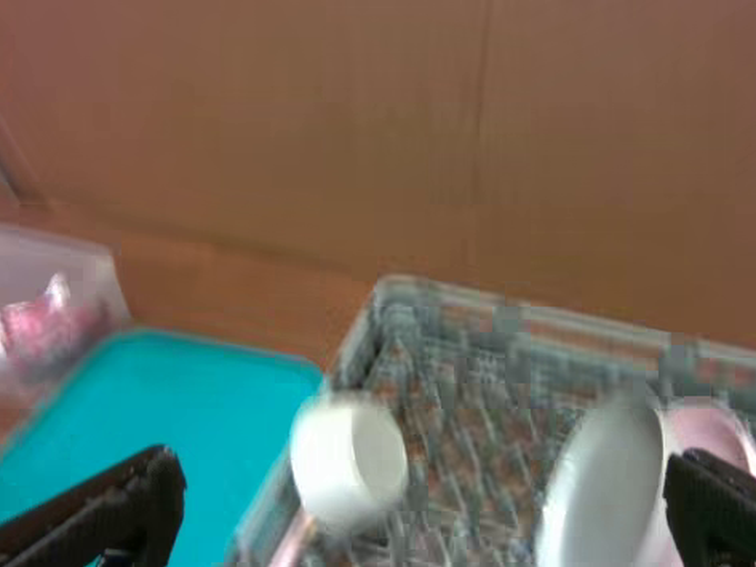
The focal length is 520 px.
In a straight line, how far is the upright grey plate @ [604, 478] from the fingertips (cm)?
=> 38.8
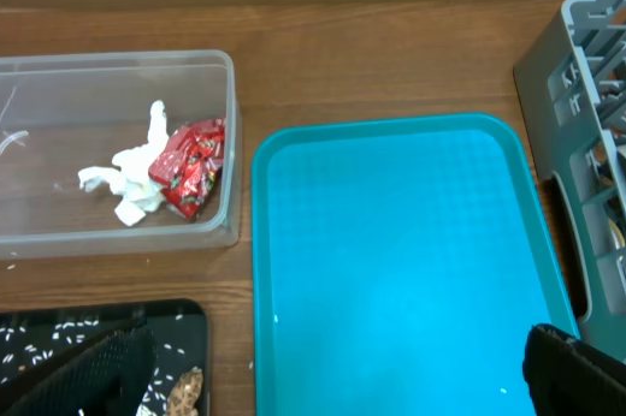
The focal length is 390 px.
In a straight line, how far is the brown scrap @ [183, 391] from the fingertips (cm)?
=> 30.1
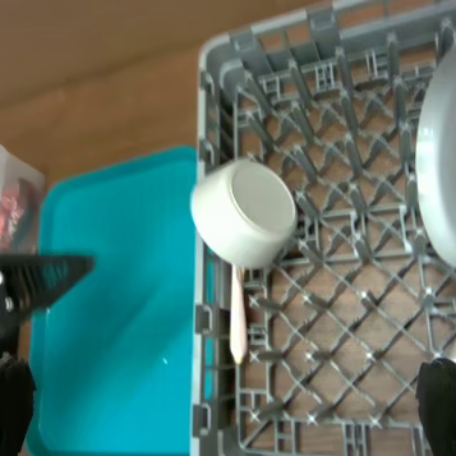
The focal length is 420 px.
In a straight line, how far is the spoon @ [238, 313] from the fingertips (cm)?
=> 36.8
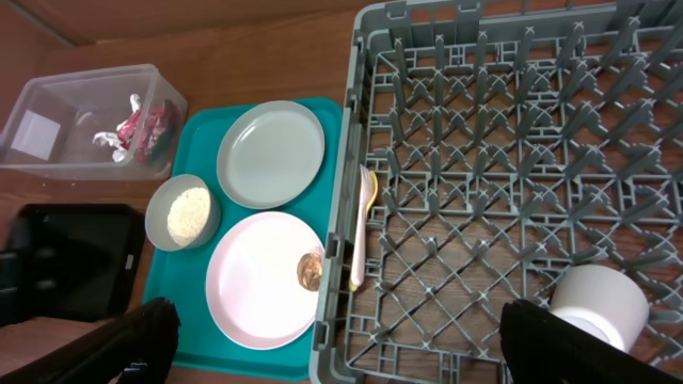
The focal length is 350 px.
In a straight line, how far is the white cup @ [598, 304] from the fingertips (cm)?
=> 29.8
